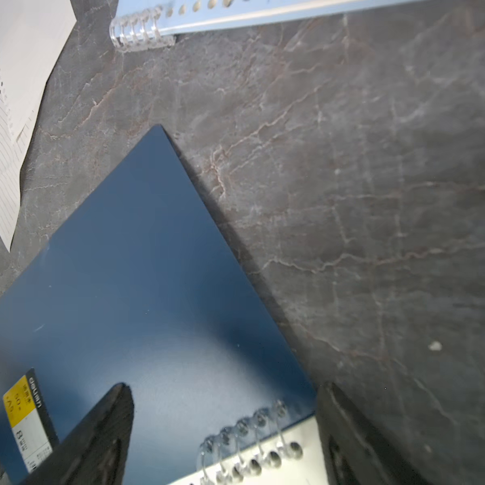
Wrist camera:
Q: Am I, at my fingertips, closer than 7 centimetres to the binding at (247, 437)?
A: yes
